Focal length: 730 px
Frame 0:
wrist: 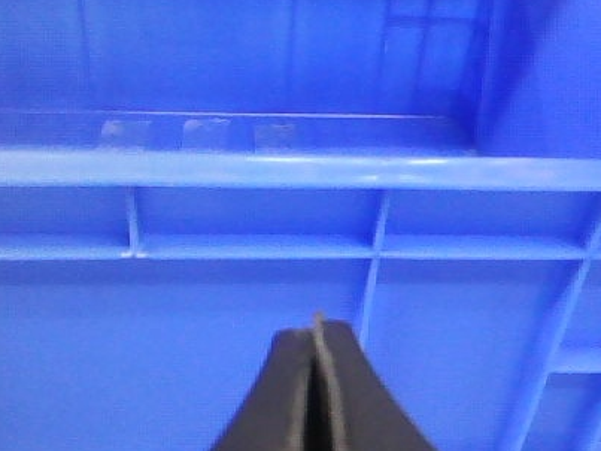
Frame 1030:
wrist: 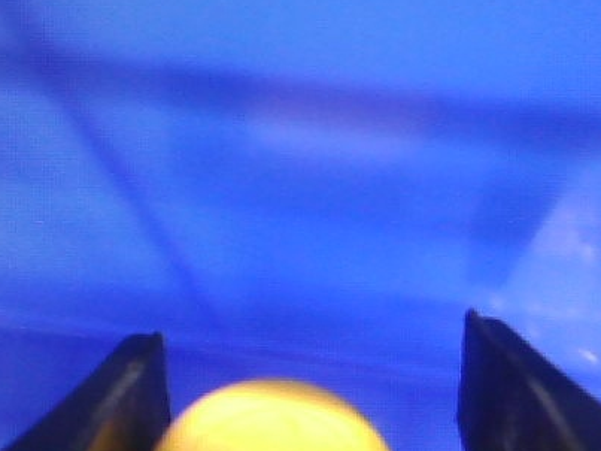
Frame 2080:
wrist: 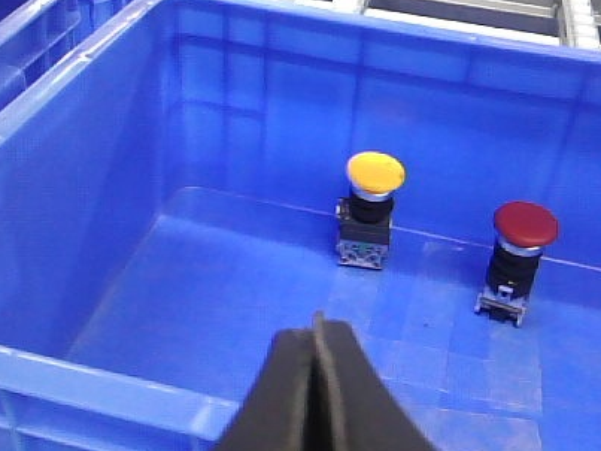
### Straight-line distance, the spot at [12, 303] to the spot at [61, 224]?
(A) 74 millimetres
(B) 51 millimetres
B

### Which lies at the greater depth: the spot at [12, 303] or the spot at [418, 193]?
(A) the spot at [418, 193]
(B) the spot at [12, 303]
A

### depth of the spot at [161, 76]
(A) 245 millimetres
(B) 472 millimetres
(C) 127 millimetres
B

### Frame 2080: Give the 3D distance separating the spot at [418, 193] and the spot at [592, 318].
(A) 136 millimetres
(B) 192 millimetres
A

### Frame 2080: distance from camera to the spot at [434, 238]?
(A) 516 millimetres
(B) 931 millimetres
A

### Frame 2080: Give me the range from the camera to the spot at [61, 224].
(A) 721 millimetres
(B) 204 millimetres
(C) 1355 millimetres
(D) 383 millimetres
D

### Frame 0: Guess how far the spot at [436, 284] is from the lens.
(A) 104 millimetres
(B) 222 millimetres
B

